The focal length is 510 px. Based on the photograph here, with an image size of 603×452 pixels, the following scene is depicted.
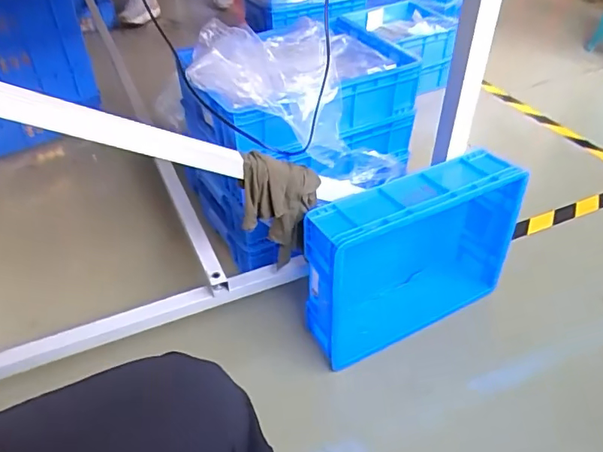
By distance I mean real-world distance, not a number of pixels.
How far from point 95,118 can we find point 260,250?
47.8 cm

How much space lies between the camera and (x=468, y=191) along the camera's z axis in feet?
2.802

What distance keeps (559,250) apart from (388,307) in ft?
1.506

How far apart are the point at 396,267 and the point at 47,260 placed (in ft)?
3.294

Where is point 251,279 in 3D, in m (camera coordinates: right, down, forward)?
(-0.091, 0.099, 0.941)

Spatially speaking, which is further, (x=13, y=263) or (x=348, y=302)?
(x=13, y=263)

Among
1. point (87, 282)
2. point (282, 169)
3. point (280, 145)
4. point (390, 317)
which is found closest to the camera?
point (282, 169)

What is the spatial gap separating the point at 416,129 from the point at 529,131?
324mm

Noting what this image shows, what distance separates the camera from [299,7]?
170.8 centimetres

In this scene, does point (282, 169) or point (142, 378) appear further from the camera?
point (282, 169)

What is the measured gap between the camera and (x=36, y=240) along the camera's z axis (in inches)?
57.82

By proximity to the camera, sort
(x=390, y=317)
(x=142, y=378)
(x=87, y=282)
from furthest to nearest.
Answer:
(x=87, y=282)
(x=390, y=317)
(x=142, y=378)

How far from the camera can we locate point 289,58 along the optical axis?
1016 millimetres

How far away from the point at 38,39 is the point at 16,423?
122.8cm

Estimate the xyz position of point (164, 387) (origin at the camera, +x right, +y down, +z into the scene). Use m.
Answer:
(-0.112, 0.131, 0.415)

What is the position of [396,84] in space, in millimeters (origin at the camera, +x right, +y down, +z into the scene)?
(173, -258, 945)

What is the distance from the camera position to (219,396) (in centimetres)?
41.7

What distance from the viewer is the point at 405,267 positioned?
1071 millimetres

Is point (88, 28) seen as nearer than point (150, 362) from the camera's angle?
No

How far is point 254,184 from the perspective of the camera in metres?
0.785

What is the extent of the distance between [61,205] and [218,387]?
4.149 feet

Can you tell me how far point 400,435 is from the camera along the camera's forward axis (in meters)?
0.837

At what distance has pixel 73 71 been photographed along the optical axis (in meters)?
1.401
